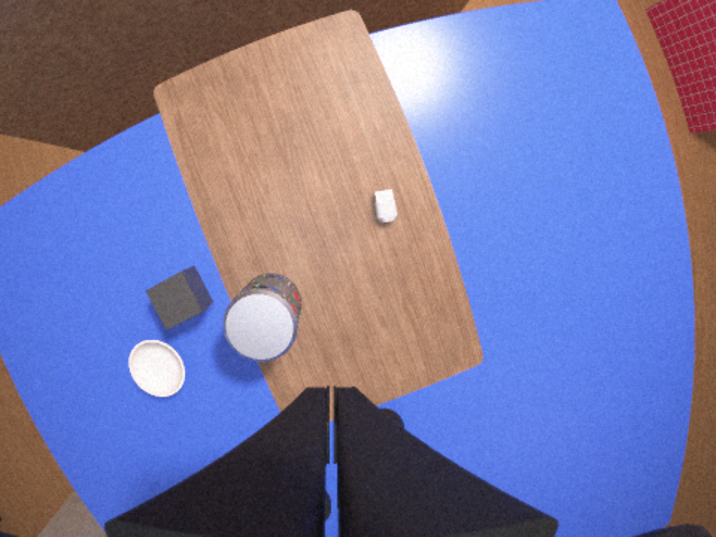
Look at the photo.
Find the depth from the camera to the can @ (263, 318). 36.8 cm
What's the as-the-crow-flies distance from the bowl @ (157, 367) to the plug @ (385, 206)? 36.2 cm
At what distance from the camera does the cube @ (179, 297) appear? 41.3 cm
